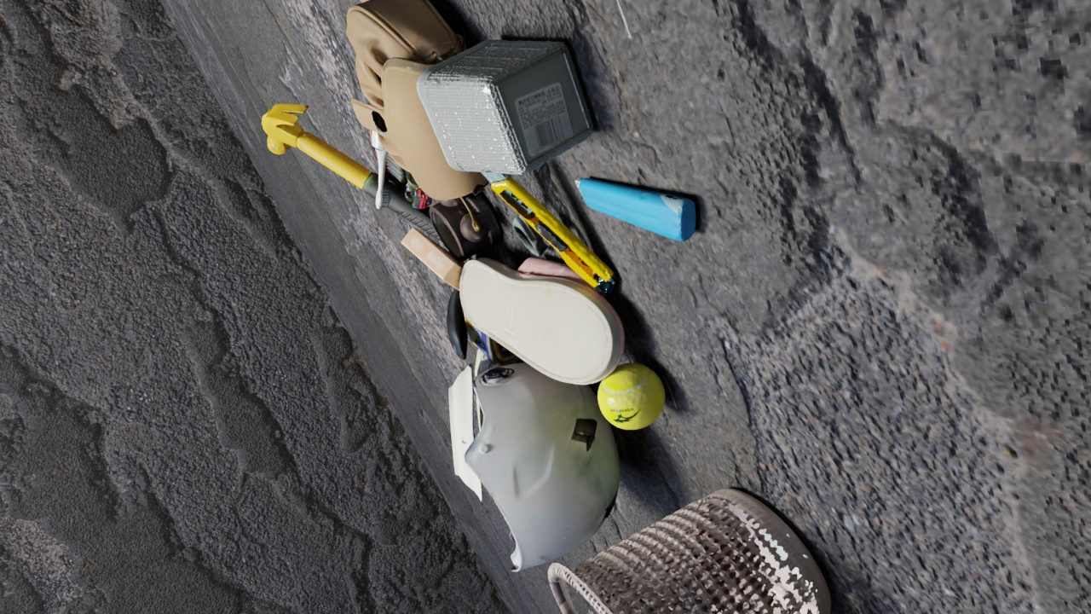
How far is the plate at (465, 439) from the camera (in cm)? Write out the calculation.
Opposite edges: (468, 366), (478, 499)
Physical span across the line of sight ~ 16.9 cm
Apparent span = sqrt((478 - 468)**2 + (499 - 366)**2) = 133 px
Focal length ~ 780 px
Depth = focal length * physical span / apparent span = 780 * 16.9 / 133 = 99.1 cm
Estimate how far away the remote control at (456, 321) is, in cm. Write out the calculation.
Opposite edges: (453, 289), (462, 360)
Physical span across the line of sight ~ 9.3 cm
Apparent span = sqrt((462 - 453)**2 + (360 - 289)**2) = 72 px
Depth = focal length * physical span / apparent span = 780 * 9.3 / 72 = 100.8 cm
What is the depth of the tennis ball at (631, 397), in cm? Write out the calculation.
Opposite edges: (596, 395), (666, 395)
Physical span across the line of sight ~ 6.8 cm
Apparent span = 666 - 596 = 70 px
Depth = focal length * physical span / apparent span = 780 * 6.8 / 70 = 75.8 cm
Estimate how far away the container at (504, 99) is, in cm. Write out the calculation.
Opposite edges: (435, 137), (577, 77)
Physical span across the line of sight ~ 12.4 cm
Apparent span = sqrt((577 - 435)**2 + (137 - 77)**2) = 154 px
Depth = focal length * physical span / apparent span = 780 * 12.4 / 154 = 62.8 cm
